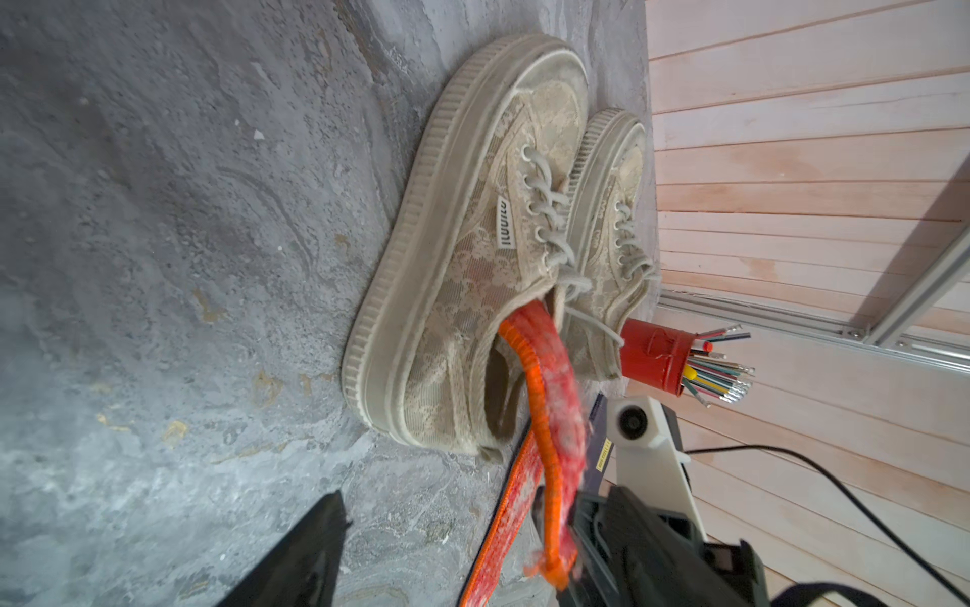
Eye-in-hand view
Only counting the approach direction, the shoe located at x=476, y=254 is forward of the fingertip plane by 9.8 centimeters.
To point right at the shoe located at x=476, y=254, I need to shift 0.0 centimeters to the right and 3.6 centimeters up.
